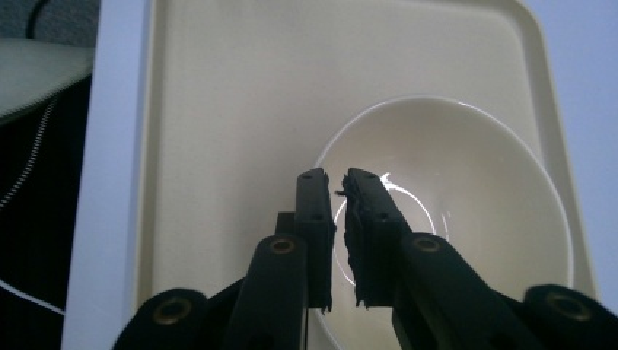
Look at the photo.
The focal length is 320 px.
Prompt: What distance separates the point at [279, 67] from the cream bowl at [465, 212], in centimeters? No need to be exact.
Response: 14 centimeters

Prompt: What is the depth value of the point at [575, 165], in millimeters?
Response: Maybe 231 millimeters.

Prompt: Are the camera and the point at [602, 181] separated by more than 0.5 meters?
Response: No.

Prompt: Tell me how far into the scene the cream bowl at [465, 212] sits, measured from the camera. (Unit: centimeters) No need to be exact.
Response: Maybe 17 centimeters.

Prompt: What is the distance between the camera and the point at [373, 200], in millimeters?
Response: Looks like 82 millimeters.

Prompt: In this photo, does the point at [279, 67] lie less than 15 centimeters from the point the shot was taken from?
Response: No.

